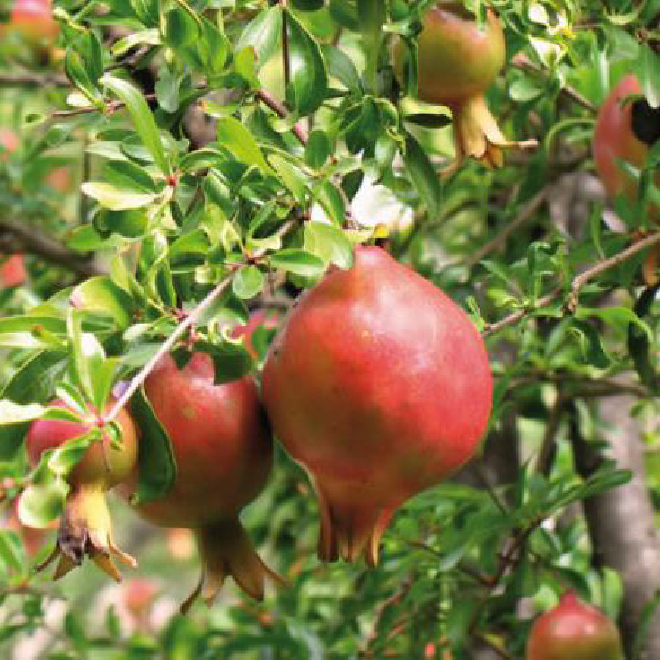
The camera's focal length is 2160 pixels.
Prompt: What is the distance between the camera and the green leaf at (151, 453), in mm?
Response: Around 730 millimetres.

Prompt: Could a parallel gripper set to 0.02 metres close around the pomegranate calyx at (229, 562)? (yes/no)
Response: No.

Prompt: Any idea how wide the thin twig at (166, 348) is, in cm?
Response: Around 0.3 centimetres.

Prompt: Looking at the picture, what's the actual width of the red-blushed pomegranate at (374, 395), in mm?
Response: Around 75 millimetres.

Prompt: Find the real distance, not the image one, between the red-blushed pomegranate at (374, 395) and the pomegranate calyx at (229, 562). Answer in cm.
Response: Around 13.9 centimetres.

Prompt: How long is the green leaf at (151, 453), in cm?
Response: Around 3.7 centimetres.

